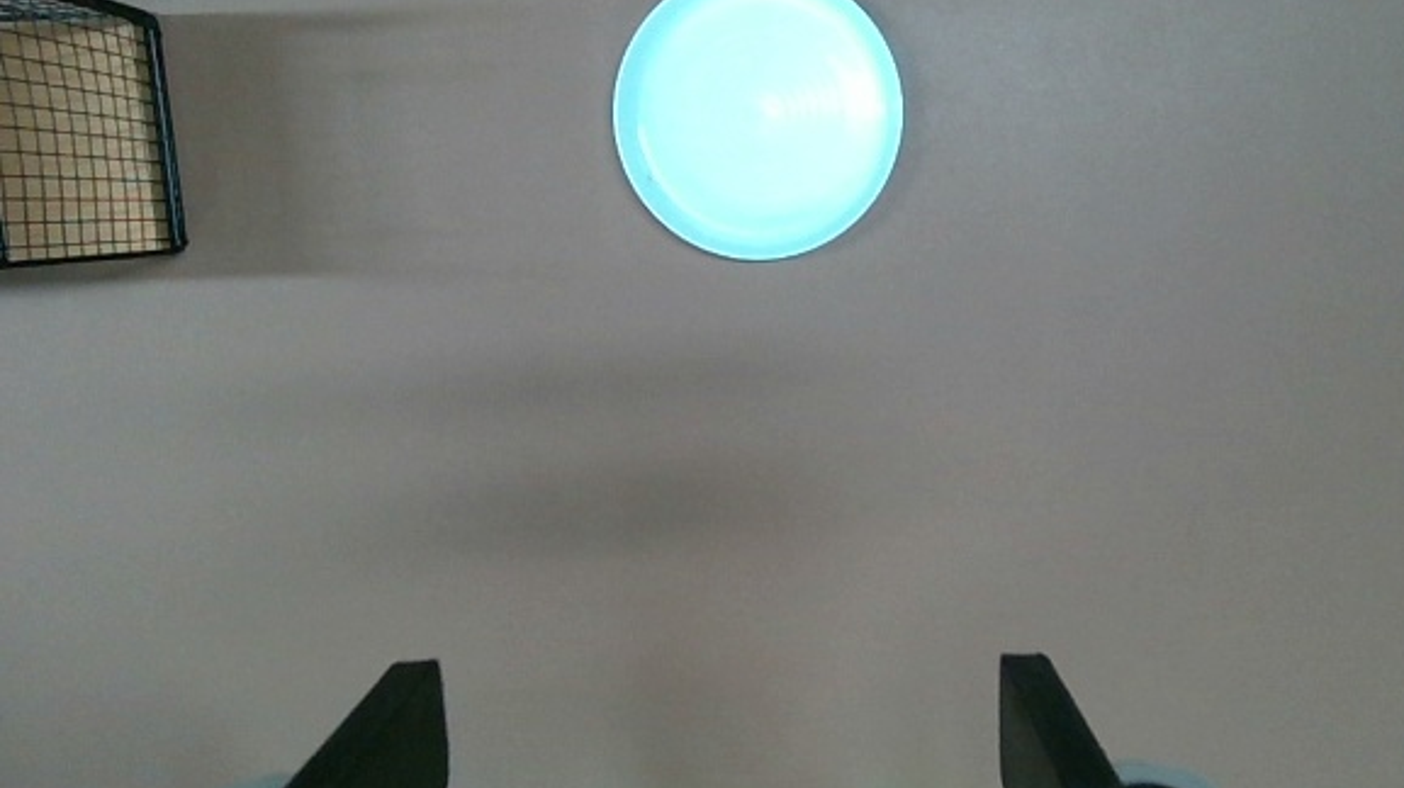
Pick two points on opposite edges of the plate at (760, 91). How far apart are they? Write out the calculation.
Actual size: about 18.6 cm
Edge pixels: (614, 111), (901, 111)
Size in pixels = 901 - 614 = 287 px
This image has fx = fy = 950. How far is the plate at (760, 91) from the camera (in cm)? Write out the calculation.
Distance = focal length * actual size / size in pixels = 950 * 18.6 / 287 = 61.6 cm
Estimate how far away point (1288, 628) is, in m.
0.657
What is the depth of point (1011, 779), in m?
0.141
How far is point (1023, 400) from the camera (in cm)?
63.9
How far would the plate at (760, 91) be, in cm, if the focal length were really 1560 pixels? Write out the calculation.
Distance = focal length * actual size / size in pixels = 1560 * 18.6 / 287 = 101.1 cm
